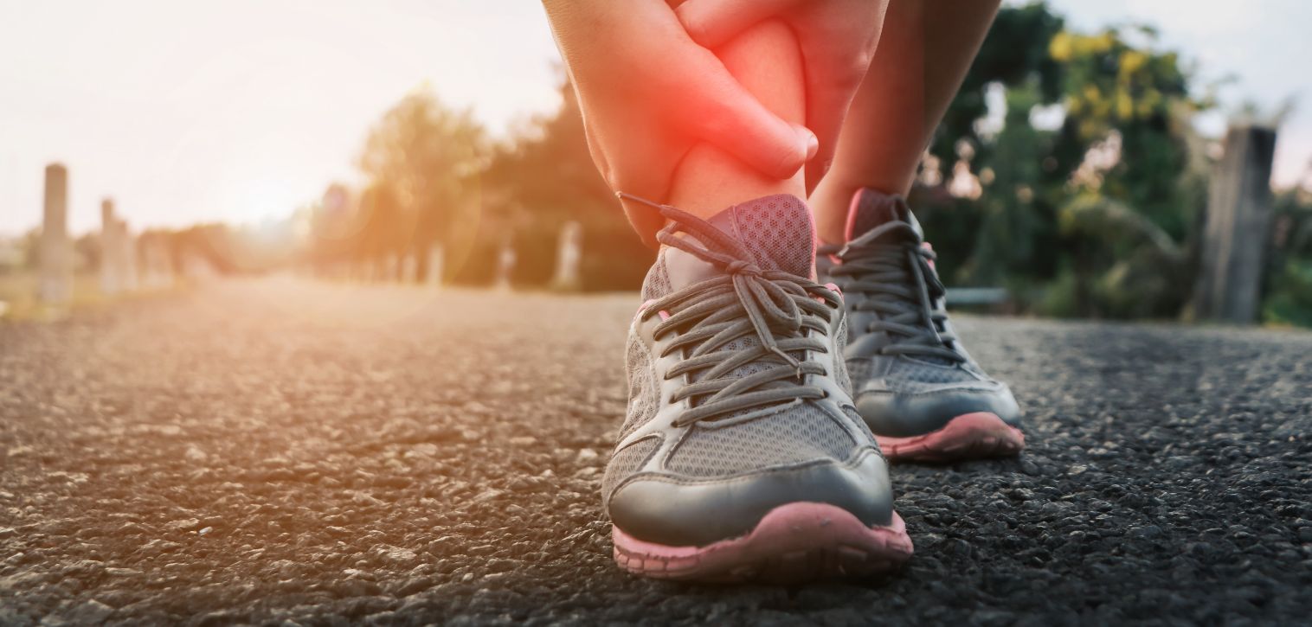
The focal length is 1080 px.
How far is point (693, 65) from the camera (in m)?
0.394
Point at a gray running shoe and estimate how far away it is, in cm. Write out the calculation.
Location: (744, 413)
Edge pixels: (721, 214), (765, 579)
Size in the image = √((765 - 721)² + (579 - 214)²) = 368 px
Physical size ≈ 13.0 cm
Depth = focal length × physical size / size in the image = 1080 × 13.0 / 368 = 38.2 cm
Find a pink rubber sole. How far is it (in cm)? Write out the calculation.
Location: (775, 550)
Edge pixels: (615, 560), (910, 540)
Size in the image = √((910 - 615)² + (560 - 540)²) = 296 px
Physical size ≈ 9.2 cm
Depth = focal length × physical size / size in the image = 1080 × 9.2 / 296 = 33.6 cm
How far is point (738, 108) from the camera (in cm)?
39.1
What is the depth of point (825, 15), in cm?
41.1
